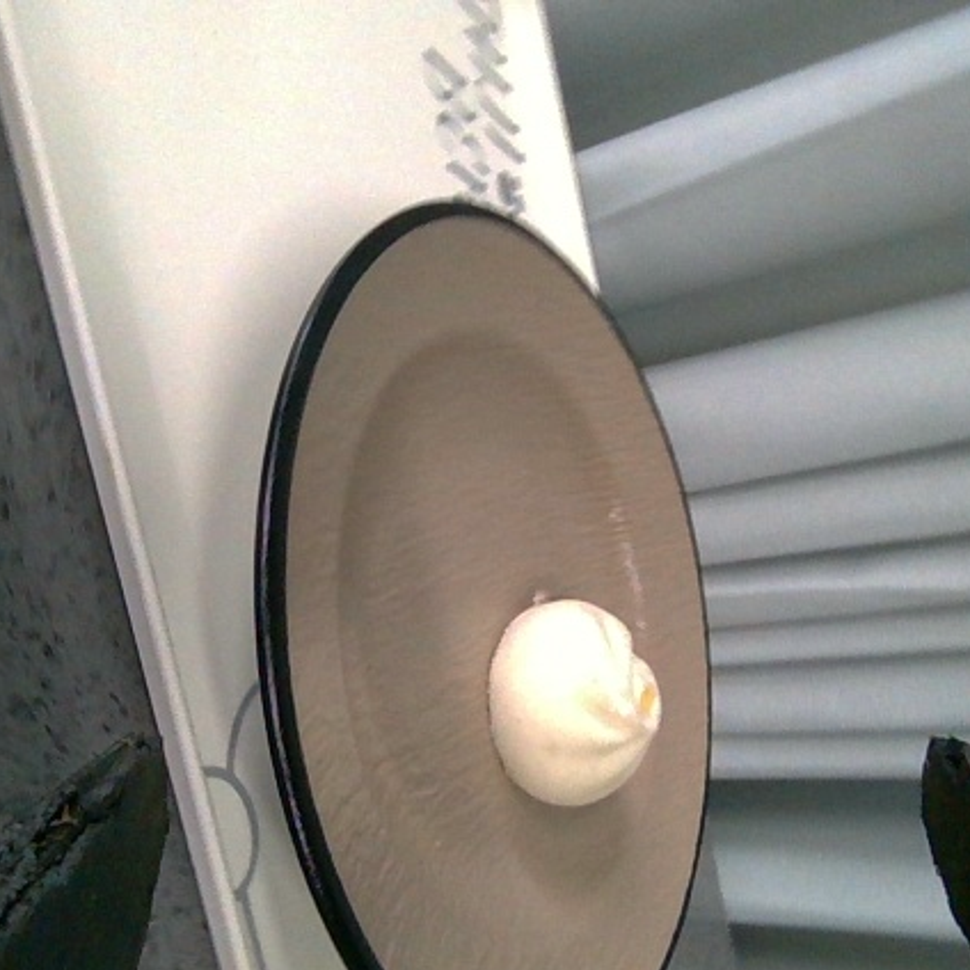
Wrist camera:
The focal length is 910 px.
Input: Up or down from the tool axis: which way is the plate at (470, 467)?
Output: Shift down.
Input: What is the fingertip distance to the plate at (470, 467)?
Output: That's about 16.3 cm.
